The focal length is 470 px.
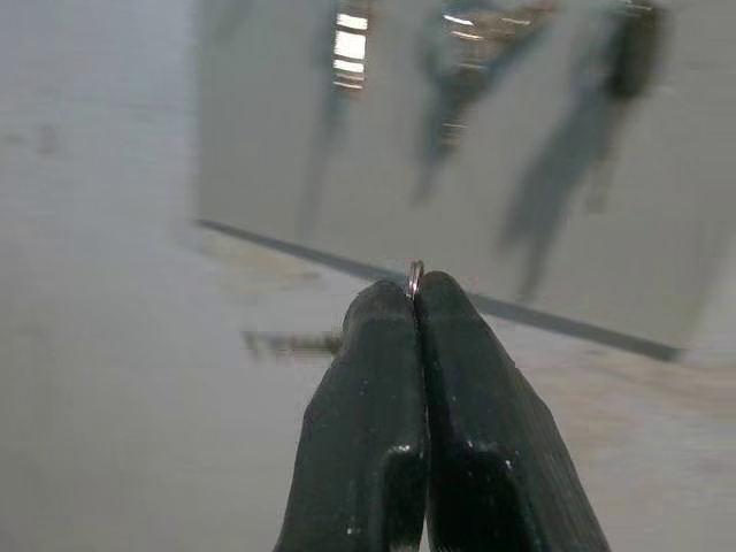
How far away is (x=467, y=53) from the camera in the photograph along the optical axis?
0.20m

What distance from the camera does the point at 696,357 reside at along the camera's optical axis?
211 millimetres

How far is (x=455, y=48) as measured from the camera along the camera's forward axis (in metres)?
0.20

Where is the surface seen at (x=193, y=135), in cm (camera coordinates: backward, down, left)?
(-27.8, -8.4, 10.4)

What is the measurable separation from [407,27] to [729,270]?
173mm

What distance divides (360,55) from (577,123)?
0.10 metres

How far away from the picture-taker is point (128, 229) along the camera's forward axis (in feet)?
1.08

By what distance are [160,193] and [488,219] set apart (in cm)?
21.4

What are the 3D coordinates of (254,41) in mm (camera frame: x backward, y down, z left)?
(-240, -121, 59)

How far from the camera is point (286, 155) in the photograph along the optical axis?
0.839 ft

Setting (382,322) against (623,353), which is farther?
(623,353)

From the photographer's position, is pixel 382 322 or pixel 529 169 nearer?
pixel 382 322

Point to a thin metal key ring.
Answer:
[414, 274]

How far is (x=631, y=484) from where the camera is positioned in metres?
0.24

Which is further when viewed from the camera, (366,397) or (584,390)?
(584,390)

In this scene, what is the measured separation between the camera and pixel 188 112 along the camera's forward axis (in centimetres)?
27.4

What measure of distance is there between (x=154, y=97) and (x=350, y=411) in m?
0.28

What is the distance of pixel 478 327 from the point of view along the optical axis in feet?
0.25
